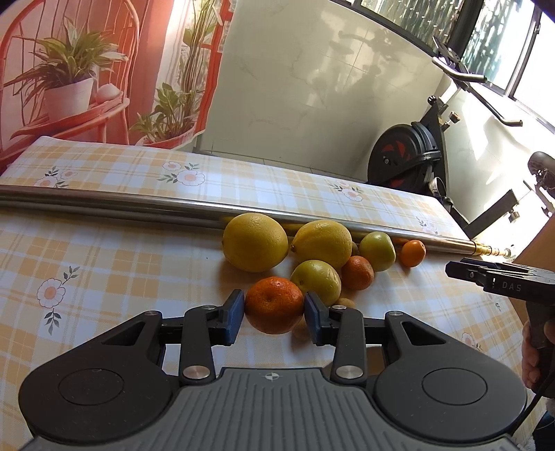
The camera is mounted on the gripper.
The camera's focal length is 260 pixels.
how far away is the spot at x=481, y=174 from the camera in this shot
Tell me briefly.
0.943 m, roughly.

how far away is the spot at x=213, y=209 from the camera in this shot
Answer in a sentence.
It's roughly 0.260 m from the lens.

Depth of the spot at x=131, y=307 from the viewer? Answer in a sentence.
The depth is 0.185 m.

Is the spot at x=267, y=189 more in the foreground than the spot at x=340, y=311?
no

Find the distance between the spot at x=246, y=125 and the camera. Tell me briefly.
Somewhere near 1.265 m.

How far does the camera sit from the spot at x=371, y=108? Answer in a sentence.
The camera is 1.300 m from the spot at x=371, y=108.

